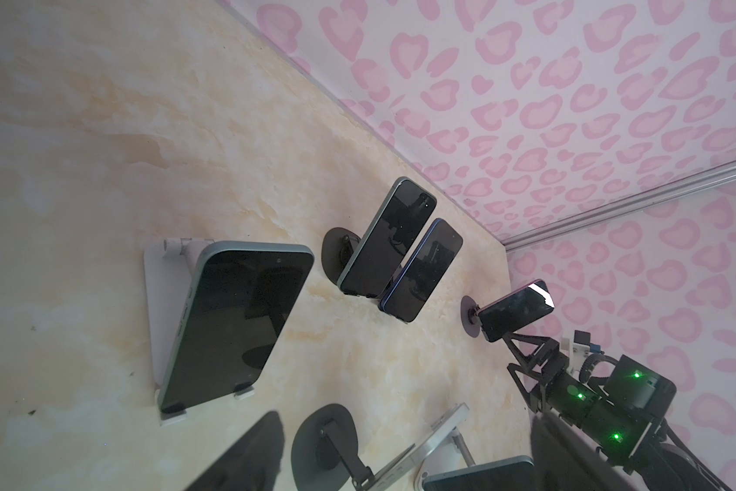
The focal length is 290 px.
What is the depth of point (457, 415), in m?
0.24
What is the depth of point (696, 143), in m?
0.61
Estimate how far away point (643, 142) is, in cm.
60.8
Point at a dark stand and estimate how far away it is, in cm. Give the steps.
Position in the image: (341, 240)
Edges: (324, 271), (347, 229)
Size in pixels = sqrt((347 - 324)**2 + (271 - 229)**2) = 48 px
Actual size ~ 6.9 cm
Distance from the camera = focal length * actual size / size in pixels = 290 * 6.9 / 48 = 41.7 cm
